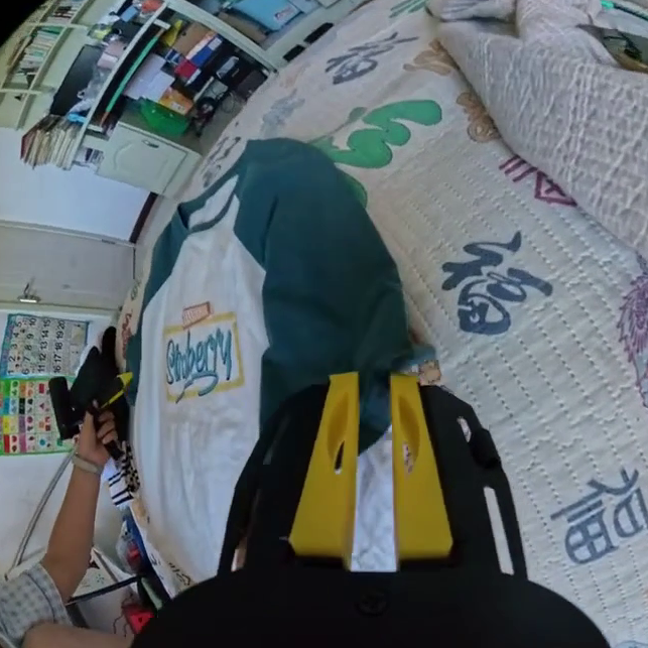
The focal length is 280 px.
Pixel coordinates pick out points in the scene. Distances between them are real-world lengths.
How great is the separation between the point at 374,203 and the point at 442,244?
7.7 centimetres

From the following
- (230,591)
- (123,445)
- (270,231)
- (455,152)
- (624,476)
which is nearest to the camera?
(230,591)

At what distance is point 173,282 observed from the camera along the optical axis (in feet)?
1.531

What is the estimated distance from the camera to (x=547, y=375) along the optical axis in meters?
0.128

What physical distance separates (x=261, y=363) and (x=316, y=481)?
0.671ft

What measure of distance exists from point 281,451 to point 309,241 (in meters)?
0.206

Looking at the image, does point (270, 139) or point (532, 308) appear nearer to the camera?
point (532, 308)

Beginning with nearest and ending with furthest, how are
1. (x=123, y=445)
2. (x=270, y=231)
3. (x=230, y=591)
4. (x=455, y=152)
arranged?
(x=230, y=591) < (x=455, y=152) < (x=270, y=231) < (x=123, y=445)

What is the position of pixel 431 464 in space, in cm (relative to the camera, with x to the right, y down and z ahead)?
(2.9, 3.8, 6.7)

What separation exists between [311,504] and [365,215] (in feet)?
0.716

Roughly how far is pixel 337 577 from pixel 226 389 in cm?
29.6

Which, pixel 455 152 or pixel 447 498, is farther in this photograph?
pixel 455 152

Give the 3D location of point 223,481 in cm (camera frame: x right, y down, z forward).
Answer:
(-13.0, 18.1, 30.0)

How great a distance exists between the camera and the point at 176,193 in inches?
82.15

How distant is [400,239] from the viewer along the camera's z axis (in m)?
0.210

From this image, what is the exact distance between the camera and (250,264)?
1.038 feet

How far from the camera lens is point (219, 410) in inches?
12.49

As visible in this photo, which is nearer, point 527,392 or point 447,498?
point 447,498

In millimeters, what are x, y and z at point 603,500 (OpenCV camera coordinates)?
(159, 94, 86)

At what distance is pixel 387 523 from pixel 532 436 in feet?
0.389

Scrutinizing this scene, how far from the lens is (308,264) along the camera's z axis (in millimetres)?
247

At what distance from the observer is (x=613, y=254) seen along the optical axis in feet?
0.374

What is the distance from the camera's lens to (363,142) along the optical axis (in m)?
0.250
